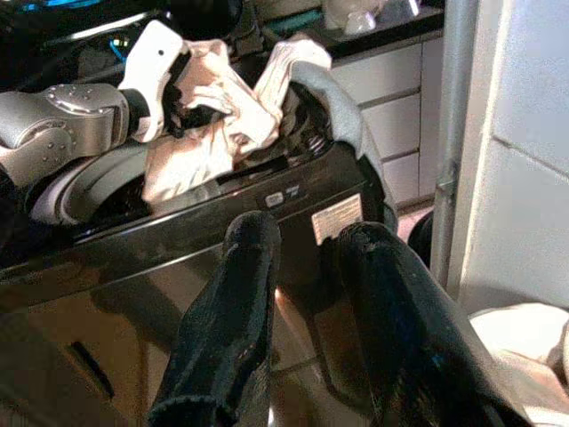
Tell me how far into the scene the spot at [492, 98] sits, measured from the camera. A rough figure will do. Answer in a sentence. The estimated depth of the spot at [492, 98] from the camera is 0.27 m.
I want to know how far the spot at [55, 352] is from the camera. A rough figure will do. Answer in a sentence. From where the picture was taken, the spot at [55, 352] is about 0.43 m away.
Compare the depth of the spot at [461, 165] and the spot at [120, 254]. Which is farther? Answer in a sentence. Between the spot at [461, 165] and the spot at [120, 254], the one lying at greater depth is the spot at [120, 254].
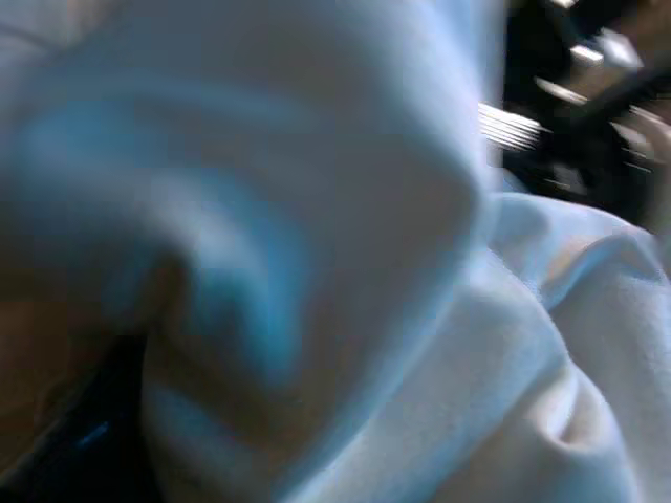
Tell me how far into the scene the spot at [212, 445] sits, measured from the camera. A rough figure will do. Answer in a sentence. The estimated depth of the spot at [212, 445] from the camera is 0.06 m.
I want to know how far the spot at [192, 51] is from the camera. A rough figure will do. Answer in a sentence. From where the picture was taken, the spot at [192, 51] is about 0.07 m away.
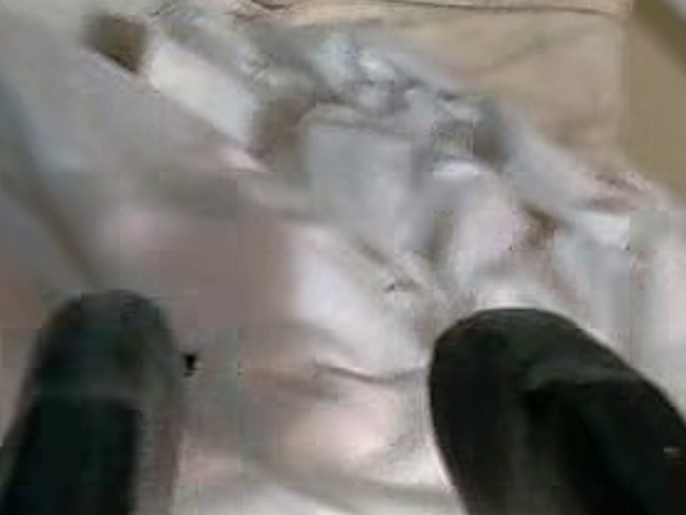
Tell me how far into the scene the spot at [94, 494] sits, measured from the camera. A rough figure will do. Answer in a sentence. The estimated depth of the spot at [94, 494] from the camera is 0.07 m.
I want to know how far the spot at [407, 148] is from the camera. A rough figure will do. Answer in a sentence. From where the picture was taken, the spot at [407, 148] is about 0.25 m away.
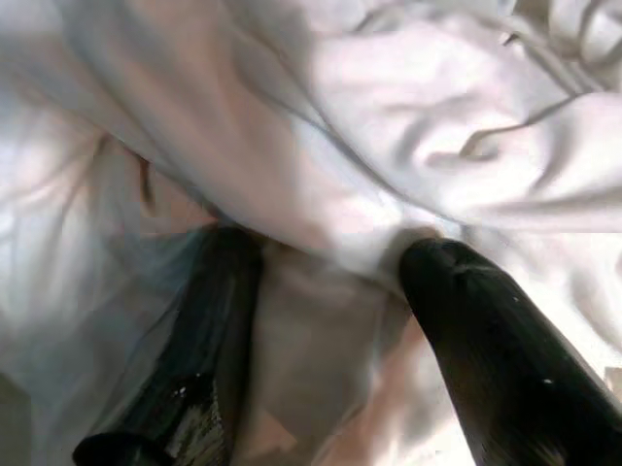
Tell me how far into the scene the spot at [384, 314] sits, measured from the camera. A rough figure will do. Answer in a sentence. The estimated depth of the spot at [384, 314] from the camera is 0.10 m.
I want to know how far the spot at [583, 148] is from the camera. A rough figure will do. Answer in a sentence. From where the picture was taken, the spot at [583, 148] is about 0.10 m away.
